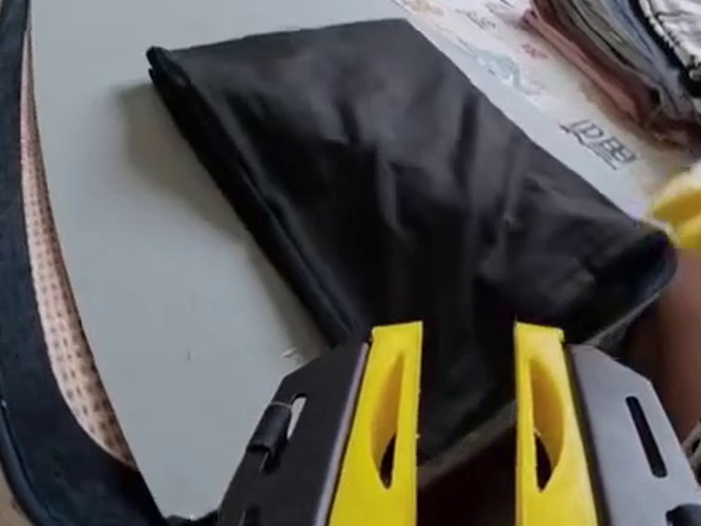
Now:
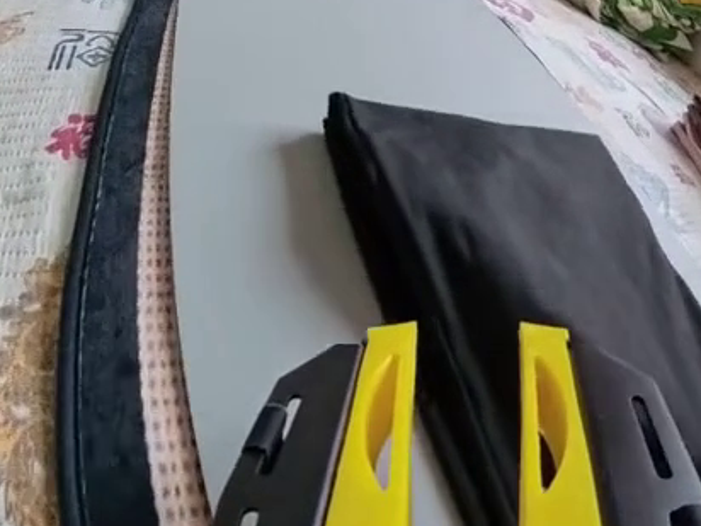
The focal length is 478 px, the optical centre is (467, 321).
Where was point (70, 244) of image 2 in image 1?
out of view
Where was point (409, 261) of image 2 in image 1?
[226, 140]
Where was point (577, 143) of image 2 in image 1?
[381, 27]
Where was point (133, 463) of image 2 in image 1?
[31, 332]
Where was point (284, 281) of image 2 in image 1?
[135, 186]
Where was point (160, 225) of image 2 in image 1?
[38, 178]
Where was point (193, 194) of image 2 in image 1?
[59, 150]
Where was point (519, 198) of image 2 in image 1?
[326, 78]
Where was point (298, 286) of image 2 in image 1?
[146, 187]
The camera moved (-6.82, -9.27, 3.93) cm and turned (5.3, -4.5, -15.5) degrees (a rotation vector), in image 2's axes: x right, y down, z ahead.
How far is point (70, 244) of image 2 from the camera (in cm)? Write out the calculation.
In image 1: out of view, so can't triangulate
Depth ≈ 20.4 cm
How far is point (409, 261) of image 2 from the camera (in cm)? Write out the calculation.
In image 1: (226, 140)
Lens distortion: too large to triangulate
Depth ≈ 25.4 cm
